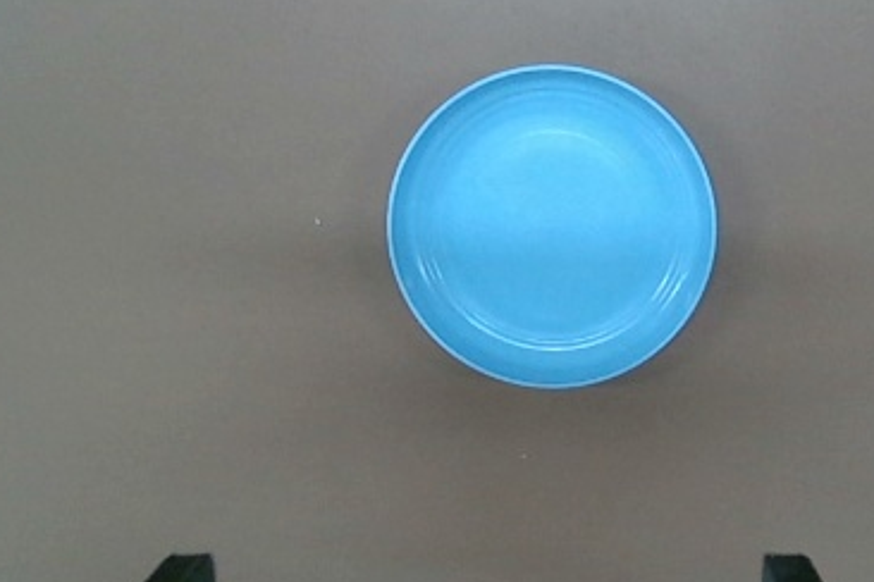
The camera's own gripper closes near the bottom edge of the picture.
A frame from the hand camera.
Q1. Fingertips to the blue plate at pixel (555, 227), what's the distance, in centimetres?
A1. I estimate 41.3cm.

